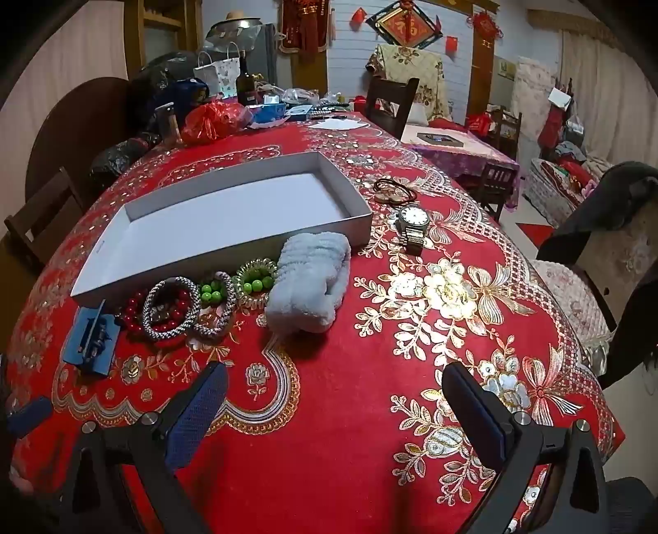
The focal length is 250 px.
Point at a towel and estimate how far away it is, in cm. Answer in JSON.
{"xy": [304, 299], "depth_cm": 15.7}
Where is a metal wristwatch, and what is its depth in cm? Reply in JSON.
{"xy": [412, 217], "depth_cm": 25.7}
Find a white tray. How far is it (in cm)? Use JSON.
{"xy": [220, 219], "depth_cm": 28.5}
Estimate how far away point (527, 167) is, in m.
2.125
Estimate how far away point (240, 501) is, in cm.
10.3
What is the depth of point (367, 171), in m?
0.375
